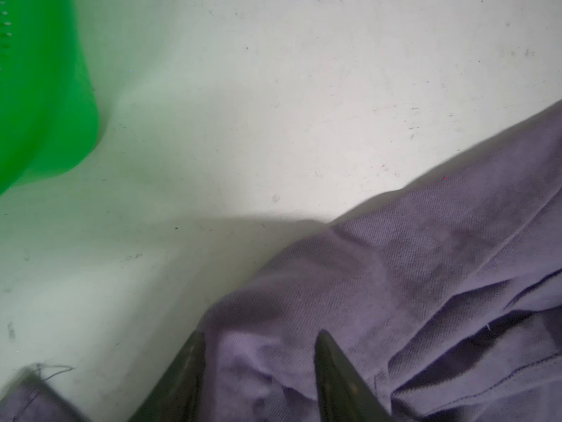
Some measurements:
What is the depth value of the spot at pixel x=270, y=119? Answer in a sentence. Answer: From the viewpoint of this photo, the spot at pixel x=270, y=119 is 17.3 centimeters away.
What is the depth value of the spot at pixel x=126, y=294? Answer in a sentence. Answer: From the viewpoint of this photo, the spot at pixel x=126, y=294 is 14.9 centimeters away.
What is the depth value of the spot at pixel x=463, y=253? Answer in a sentence. Answer: From the viewpoint of this photo, the spot at pixel x=463, y=253 is 17.7 centimeters away.
What is the depth value of the spot at pixel x=521, y=402? Answer in a sentence. Answer: From the viewpoint of this photo, the spot at pixel x=521, y=402 is 19.5 centimeters away.
What is the depth value of the spot at pixel x=43, y=215? Answer in a sentence. Answer: From the viewpoint of this photo, the spot at pixel x=43, y=215 is 13.8 centimeters away.
What is the depth value of the spot at pixel x=1, y=270? Answer in a sentence. Answer: From the viewpoint of this photo, the spot at pixel x=1, y=270 is 13.2 centimeters away.
What's the depth to the spot at pixel x=397, y=23? Answer in a sentence. Answer: The camera depth at the spot at pixel x=397, y=23 is 19.9 centimeters.
How distant is the spot at pixel x=463, y=253 from the spot at pixel x=1, y=270? Answer in a sentence. Answer: The spot at pixel x=1, y=270 and the spot at pixel x=463, y=253 are 30.5 centimeters apart.
